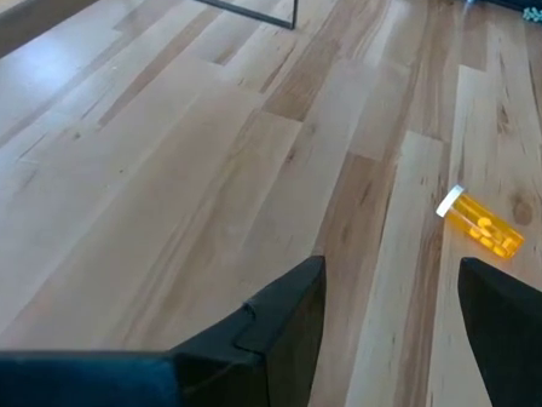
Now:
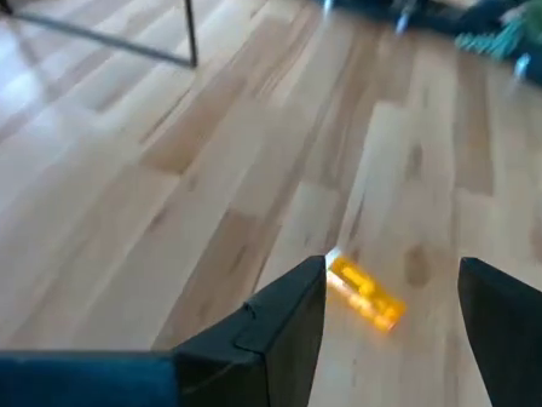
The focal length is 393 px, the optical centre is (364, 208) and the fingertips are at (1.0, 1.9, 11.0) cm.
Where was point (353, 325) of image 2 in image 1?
[474, 253]
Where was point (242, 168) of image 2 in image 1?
[353, 118]
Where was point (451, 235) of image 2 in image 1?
out of view
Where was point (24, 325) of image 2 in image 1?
[196, 245]
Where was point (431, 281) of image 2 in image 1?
[533, 221]
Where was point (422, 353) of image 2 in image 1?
[537, 279]
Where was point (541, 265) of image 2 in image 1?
out of view
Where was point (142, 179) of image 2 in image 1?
[269, 124]
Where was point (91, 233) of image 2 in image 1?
[237, 166]
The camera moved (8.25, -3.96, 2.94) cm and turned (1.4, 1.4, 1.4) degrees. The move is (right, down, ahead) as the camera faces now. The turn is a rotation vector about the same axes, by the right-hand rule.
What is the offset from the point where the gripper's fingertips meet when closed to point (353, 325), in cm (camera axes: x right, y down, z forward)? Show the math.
In image 1: (474, 253)
Lens distortion: small
Corrected for the turn = (474, 253) rotated by (-1.4, -1.4, -1.4) degrees = (465, 260)
Shift in x = 465 - 353 = 112 px
Pixels from centre = 465 - 364 = 101 px
Depth = (focal length · move right - pixels from centre · move ahead) / shift = (393 · 8.25 - 101 · 2.94) / 112 = (3242.25 - 296.94) / 112 = 2945.31 / 112 = 26.3 cm
Right of the camera = (x - centre x) · depth / focal length = (353 - 364) · 26.3 / 393 = -0.7 cm
Down from the camera = (y - centre y) · depth / focal length = (325 - 208) · 26.3 / 393 = 7.8 cm
From the fingertips = (right, down, depth) - fingertips = (-0.7, 7.8, 26.3) - (1.0, 1.9, 11.0) = (-1.7, 5.9, 15.3) cm
Between the fingers? no
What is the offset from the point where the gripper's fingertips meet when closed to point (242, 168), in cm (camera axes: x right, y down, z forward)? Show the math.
In image 1: (353, 118)
Lens distortion: small
Corrected for the turn = (353, 118) rotated by (-1.4, -1.4, -1.4) degrees = (341, 128)
Shift in x = 341 - 242 = 99 px
Pixels from centre = 341 - 364 = -23 px
Depth = (focal length · move right - pixels from centre · move ahead) / shift = (393 · 8.25 - (-23) · 2.94) / 99 = (3242.25 - (-67.62)) / 99 = 3309.87 / 99 = 33.4 cm
Right of the camera = (x - centre x) · depth / focal length = (242 - 364) · 33.4 / 393 = -10.4 cm
Down from the camera = (y - centre y) · depth / focal length = (168 - 208) · 33.4 / 393 = -3.4 cm
From the fingertips = (right, down, depth) - fingertips = (-10.4, -3.4, 33.4) - (1.0, 1.9, 11.0) = (-11.4, -5.3, 22.4) cm
Between the fingers? no
